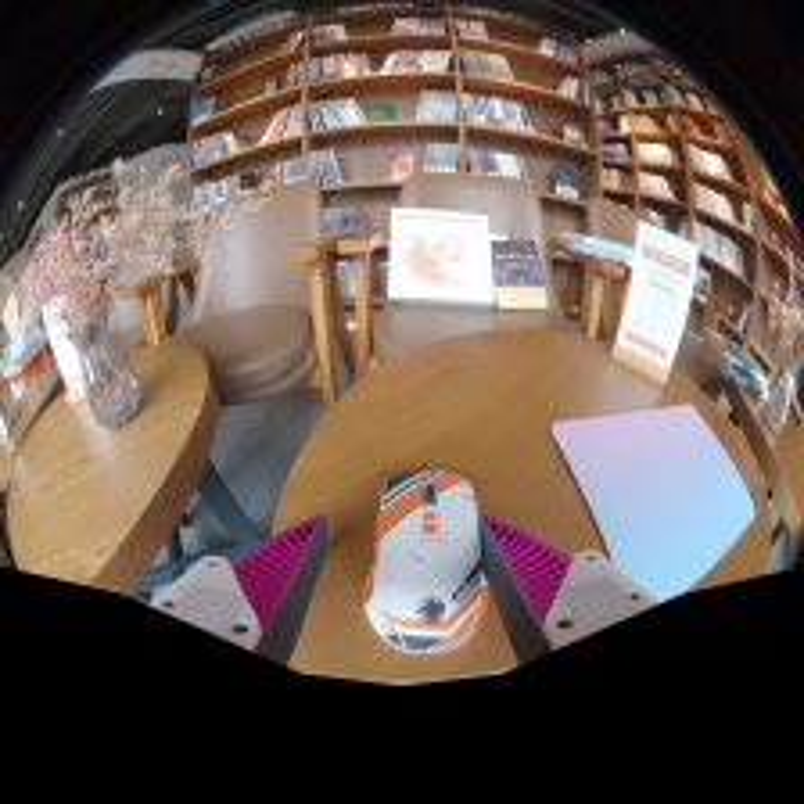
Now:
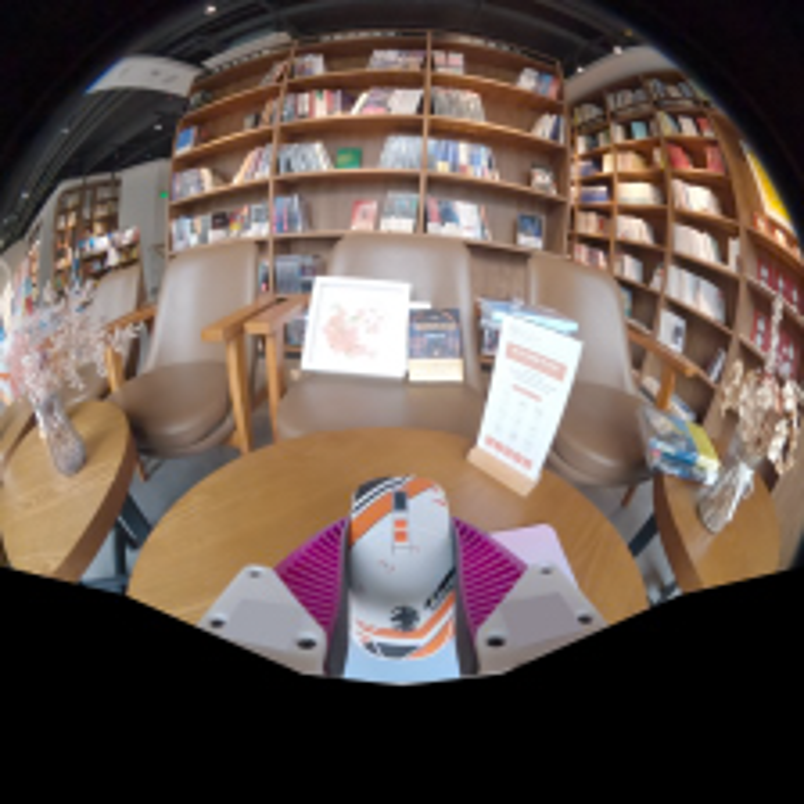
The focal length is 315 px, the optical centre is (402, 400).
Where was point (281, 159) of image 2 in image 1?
[312, 117]
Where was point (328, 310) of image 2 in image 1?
[408, 240]
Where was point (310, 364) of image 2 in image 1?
[396, 292]
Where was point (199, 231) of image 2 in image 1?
[226, 193]
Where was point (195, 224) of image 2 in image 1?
[221, 187]
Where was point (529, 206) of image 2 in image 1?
[561, 159]
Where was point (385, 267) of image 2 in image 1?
[458, 201]
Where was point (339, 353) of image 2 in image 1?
[424, 281]
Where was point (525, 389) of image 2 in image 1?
[660, 284]
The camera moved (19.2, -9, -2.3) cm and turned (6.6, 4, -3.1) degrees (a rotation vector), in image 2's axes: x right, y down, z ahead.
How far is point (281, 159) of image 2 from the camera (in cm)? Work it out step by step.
Match in image 1: (312, 117)
Lens distortion: too large to triangulate
Estimated depth ≈ 128.9 cm
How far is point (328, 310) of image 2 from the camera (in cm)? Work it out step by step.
Match in image 1: (408, 240)
Lens distortion: too large to triangulate
Estimated depth ≈ 85.8 cm
